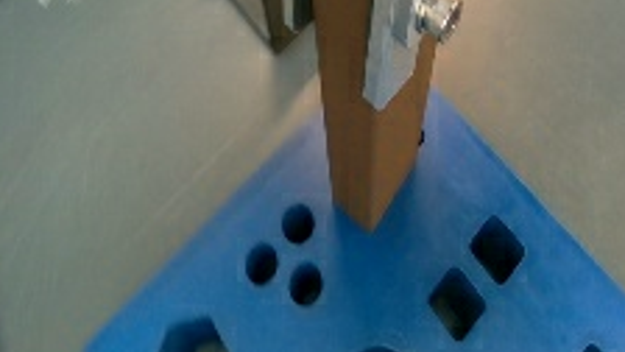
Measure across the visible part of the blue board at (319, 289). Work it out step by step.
True size ≈ 25.3 cm
Opposite edges: (143, 289), (618, 289)
Apparent size = 618 - 143 = 475 px
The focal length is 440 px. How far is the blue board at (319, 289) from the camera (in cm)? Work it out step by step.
Distance from the camera = focal length * true size / apparent size = 440 * 25.3 / 475 = 23.4 cm
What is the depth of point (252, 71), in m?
0.35
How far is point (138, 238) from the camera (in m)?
0.31
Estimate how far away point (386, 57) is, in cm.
13.7
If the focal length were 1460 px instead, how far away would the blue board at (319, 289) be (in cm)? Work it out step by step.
Distance from the camera = focal length * true size / apparent size = 1460 * 25.3 / 475 = 77.8 cm
